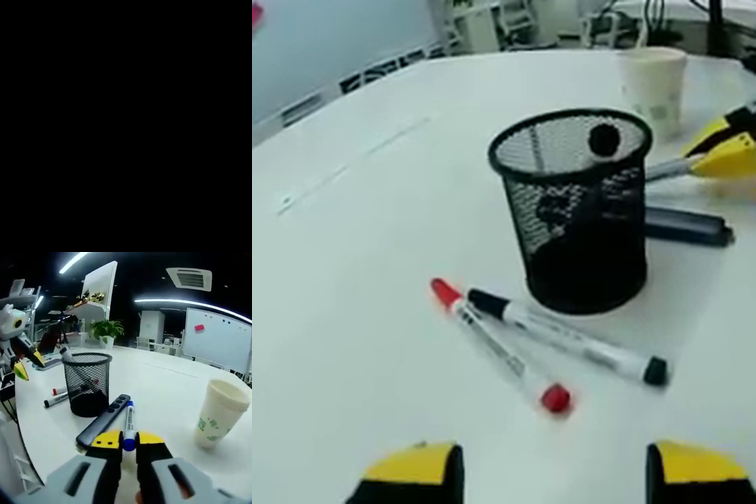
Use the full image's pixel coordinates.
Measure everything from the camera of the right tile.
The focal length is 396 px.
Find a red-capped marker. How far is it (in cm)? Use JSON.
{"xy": [501, 346], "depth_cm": 21.4}
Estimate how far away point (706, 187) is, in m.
0.328
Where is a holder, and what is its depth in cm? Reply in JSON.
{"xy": [574, 206], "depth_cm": 19.0}
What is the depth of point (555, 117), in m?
0.241
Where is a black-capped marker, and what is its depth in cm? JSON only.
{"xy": [567, 337], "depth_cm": 21.5}
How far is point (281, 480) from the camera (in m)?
0.165
